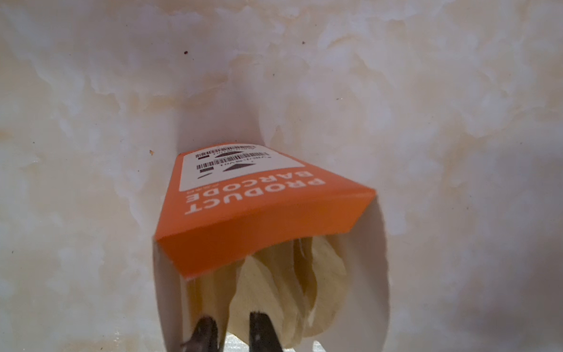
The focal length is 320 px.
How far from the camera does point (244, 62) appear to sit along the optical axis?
6.94 inches

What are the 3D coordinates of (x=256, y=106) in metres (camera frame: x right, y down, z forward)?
(-0.016, -0.038, 0.182)

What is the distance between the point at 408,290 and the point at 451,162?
0.262 feet

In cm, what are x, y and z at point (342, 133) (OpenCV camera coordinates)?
(3.4, -2.4, 19.5)

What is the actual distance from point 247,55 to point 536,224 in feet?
0.68

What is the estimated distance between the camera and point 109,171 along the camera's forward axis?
0.17 metres

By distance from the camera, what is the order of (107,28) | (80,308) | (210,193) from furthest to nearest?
(80,308)
(107,28)
(210,193)

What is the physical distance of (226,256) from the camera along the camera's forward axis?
75mm

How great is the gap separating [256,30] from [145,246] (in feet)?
0.44

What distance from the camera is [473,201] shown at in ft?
0.72

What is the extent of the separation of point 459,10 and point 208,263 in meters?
0.20

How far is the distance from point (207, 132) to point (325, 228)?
11.6cm

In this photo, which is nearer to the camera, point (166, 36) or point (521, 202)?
point (166, 36)

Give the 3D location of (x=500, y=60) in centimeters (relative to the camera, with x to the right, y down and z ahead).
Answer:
(12.5, -6.4, 20.7)

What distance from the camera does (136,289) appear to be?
0.613 ft

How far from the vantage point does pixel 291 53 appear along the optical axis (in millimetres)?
181

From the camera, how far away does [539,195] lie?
228 millimetres

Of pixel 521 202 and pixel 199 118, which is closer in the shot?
pixel 199 118

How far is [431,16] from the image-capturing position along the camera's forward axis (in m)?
0.19

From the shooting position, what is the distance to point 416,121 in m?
0.20

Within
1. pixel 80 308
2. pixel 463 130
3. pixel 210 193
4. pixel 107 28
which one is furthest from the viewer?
pixel 463 130

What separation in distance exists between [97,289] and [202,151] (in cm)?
10.4

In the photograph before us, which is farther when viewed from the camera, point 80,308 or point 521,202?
point 521,202
